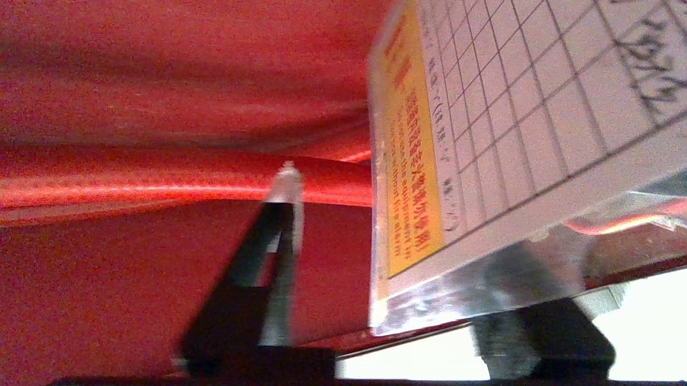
Between the surface at (231, 38) and the surface at (257, 16), what's the distance?
Approx. 1.5 cm.
What's the depth to the surface at (231, 38)?
Approx. 15.6 cm.
Any idea how far the surface at (211, 39) is from the surface at (240, 22)?
Approx. 1.5 cm.
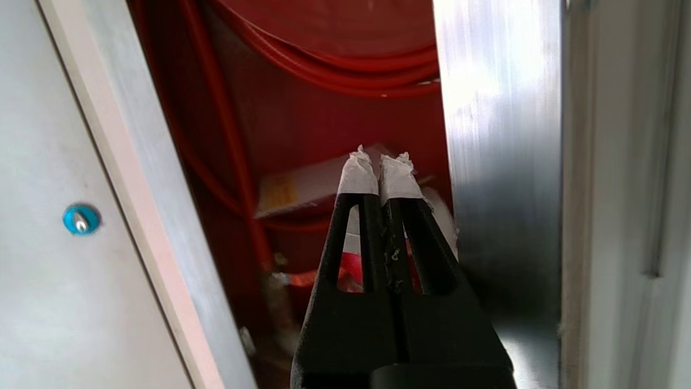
Between the surface at (686, 186) and the surface at (88, 315), what's the distance?
Approx. 92.0 cm.
What's the depth to the surface at (160, 325)?
Approx. 70.0 cm.
Any idea how far the surface at (228, 246) is from the surface at (315, 156)?
Approx. 18.3 cm.
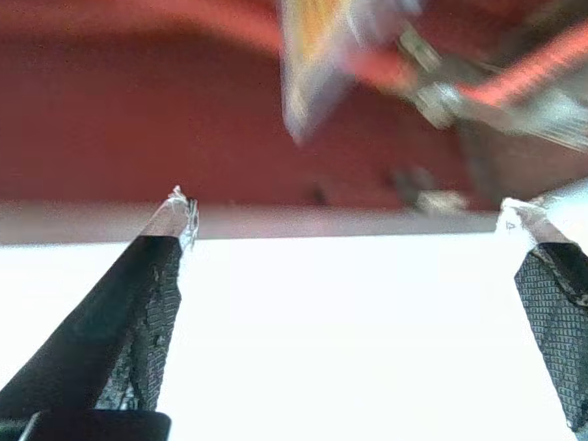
Between the surface at (272, 149) and the surface at (52, 170), what's the distance?
Approx. 13.0 cm.
What's the depth to the surface at (272, 149)?
Approx. 29.0 cm.
Any idea how far the surface at (257, 147) is from the surface at (272, 167)?
Approx. 1.6 cm.
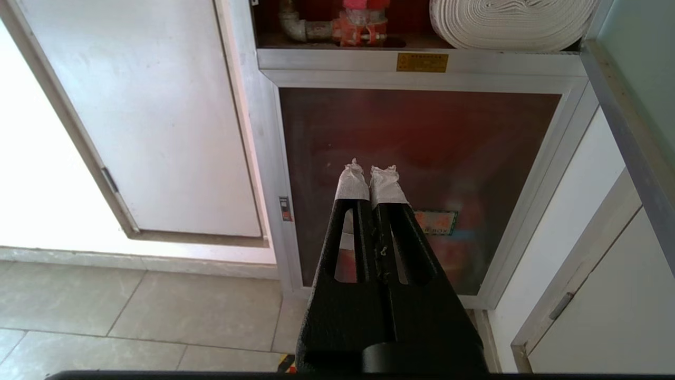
Between the surface at (215, 110) and the surface at (204, 96), what's the distance?
Approx. 4.5 cm.
What's the depth to the surface at (78, 160)?
Approx. 111.8 cm.
Any idea how far the surface at (78, 160) is from the surface at (16, 319)?
Approx. 70.4 cm.
